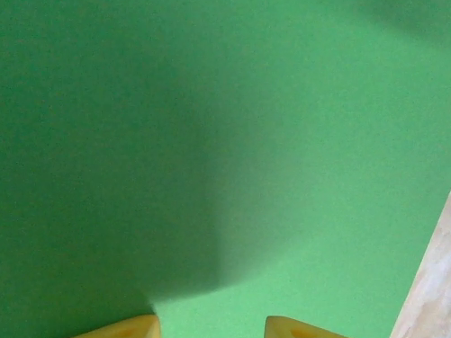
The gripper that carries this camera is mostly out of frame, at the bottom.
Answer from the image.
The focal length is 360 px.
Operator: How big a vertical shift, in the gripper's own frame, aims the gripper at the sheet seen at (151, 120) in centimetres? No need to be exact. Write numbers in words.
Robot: Up six centimetres
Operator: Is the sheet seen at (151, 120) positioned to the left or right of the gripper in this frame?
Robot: Left
